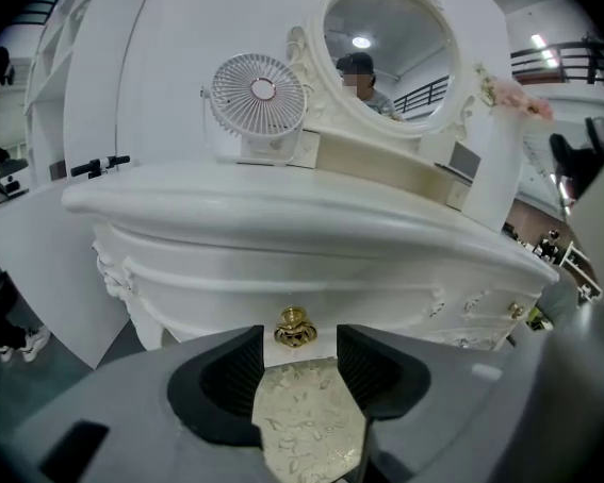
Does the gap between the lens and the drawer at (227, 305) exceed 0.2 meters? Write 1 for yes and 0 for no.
0

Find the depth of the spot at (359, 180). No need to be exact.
33 centimeters

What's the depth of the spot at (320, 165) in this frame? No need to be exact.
36 centimeters

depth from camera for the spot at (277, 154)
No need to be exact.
24 centimeters

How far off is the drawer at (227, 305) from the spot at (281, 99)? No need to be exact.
28 centimeters

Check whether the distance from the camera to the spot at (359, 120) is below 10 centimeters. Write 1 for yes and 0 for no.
0

